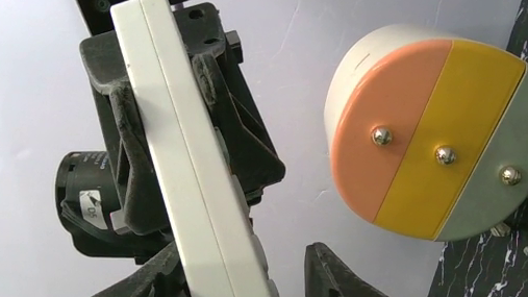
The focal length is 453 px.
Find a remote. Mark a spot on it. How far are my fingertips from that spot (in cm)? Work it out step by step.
Where the fingertips would meet: pixel (246, 252), depth ≈ 14.9 cm
Remote: pixel (198, 194), depth ≈ 11.9 cm
Forward = object depth - fingertip depth = 11.9 - 14.9 = -3.0 cm
Right of the fingertips ≈ -1.1 cm
Down from the fingertips ≈ -1.9 cm
Total distance = √(forward² + right² + down²) = √((-3.0)² + (-1.1)² + (-1.9)²) = 3.7 cm
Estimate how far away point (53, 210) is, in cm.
69.5
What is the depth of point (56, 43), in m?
0.660
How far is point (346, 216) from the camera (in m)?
0.718
